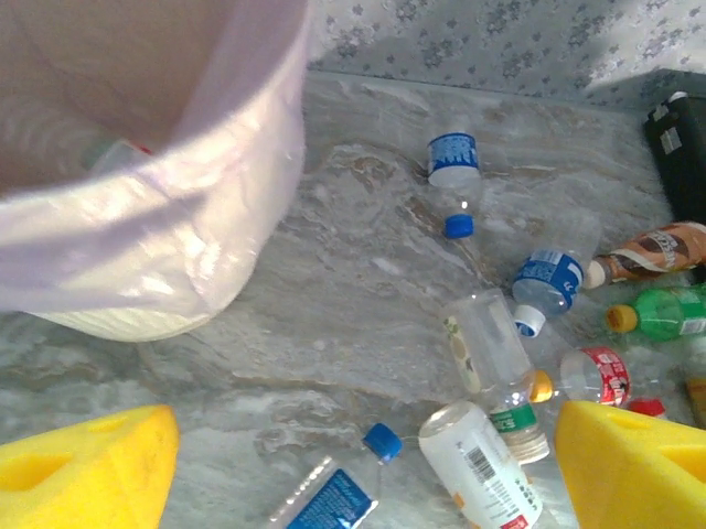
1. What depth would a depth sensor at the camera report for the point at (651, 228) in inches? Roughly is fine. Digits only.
23
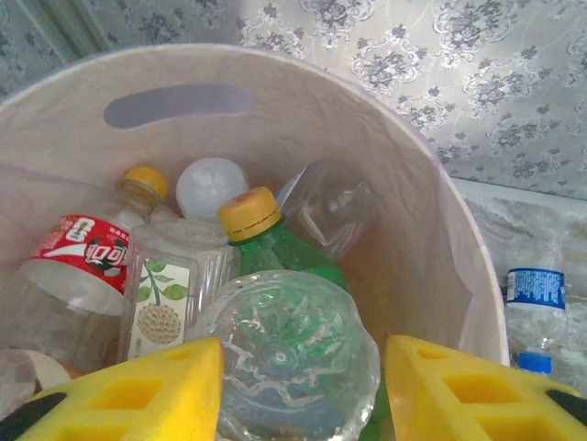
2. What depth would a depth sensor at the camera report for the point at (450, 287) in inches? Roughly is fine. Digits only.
7
